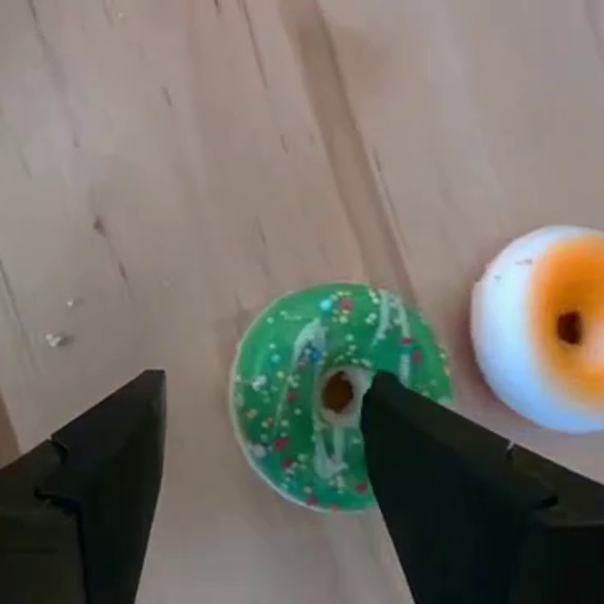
Question: Is the small orange-iced donut at (571, 328)'s center x pixel coordinate less than the small green sprinkled donut at (329, 395)'s?
Answer: No

Question: If one sentence says the small orange-iced donut at (571, 328) is not left of centre and another says the small orange-iced donut at (571, 328) is not right of centre, which sentence is correct, the first or the second?
Answer: The first

